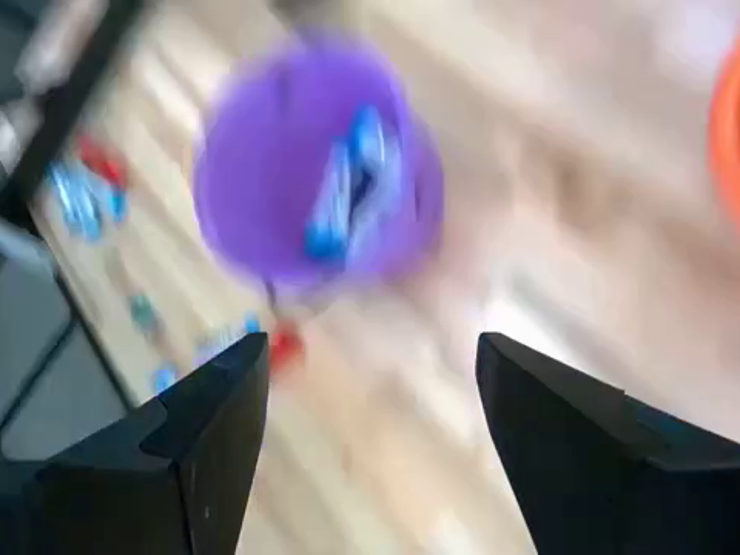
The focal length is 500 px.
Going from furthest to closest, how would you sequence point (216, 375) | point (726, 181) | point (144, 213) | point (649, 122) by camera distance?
point (144, 213)
point (649, 122)
point (726, 181)
point (216, 375)

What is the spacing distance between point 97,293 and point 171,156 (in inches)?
8.03

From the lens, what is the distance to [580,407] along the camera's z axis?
7.5 centimetres

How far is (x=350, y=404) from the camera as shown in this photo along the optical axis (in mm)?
452

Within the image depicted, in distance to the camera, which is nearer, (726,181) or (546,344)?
(726,181)

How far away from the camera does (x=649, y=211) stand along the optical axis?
0.363 metres

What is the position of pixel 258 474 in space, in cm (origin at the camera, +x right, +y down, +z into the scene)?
(-11.1, 19.4, 48.9)

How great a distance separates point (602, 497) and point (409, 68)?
1.452 feet

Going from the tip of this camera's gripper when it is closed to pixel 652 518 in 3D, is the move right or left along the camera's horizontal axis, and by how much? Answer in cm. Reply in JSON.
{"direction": "right", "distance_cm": 3.0}

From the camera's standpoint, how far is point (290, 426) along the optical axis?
0.477 meters

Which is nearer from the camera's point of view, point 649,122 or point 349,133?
point 649,122

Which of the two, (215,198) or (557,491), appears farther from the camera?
(215,198)

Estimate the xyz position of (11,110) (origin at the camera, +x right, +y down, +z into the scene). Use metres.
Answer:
(-0.464, -0.216, 0.612)

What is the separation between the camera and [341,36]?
49.0 cm

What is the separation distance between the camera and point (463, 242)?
420 mm

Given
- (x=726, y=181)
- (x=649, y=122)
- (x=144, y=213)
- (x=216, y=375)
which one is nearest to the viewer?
(x=216, y=375)

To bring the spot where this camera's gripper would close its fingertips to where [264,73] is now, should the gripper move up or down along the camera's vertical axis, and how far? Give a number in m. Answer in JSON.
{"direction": "up", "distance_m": 0.169}

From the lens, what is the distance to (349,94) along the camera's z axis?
39.9 cm

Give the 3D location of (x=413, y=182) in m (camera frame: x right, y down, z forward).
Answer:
(0.026, -0.058, 0.310)

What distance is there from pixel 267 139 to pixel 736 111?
31.3cm

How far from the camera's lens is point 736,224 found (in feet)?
1.118

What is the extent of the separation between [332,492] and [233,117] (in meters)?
0.334

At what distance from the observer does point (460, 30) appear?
1.431ft

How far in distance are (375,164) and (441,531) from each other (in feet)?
1.007

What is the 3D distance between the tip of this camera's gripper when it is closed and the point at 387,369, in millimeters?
335

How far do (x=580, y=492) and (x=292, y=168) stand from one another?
0.412 m

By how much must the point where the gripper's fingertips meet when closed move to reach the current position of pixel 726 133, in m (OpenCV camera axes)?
(0.156, -0.082, 0.122)
